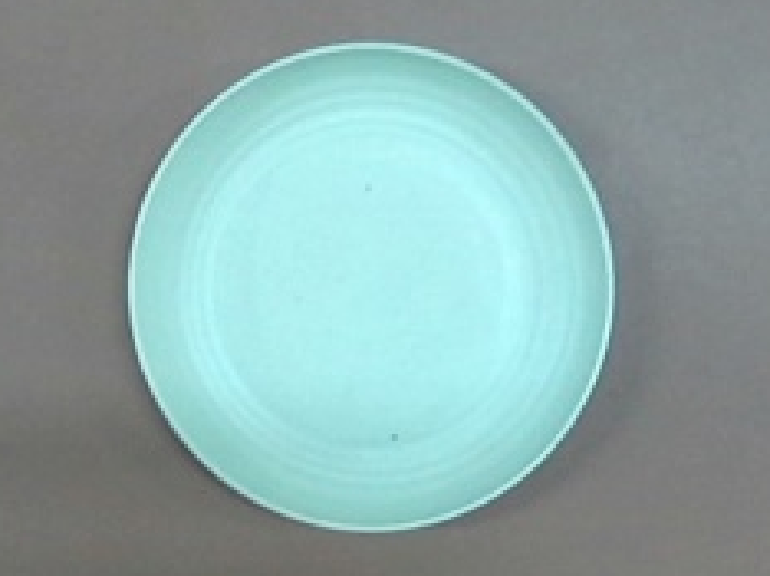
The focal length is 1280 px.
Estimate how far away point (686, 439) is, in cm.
62.1
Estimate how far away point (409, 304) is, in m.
0.611
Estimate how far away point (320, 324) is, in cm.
61.2
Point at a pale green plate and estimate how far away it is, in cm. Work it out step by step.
Position in the image: (366, 248)
Edge pixels: (129, 286), (613, 286)
Apparent span = 613 - 129 = 484 px
Actual span ≈ 22.5 cm
Depth = focal length × actual span / apparent span = 1280 × 22.5 / 484 = 59.5 cm
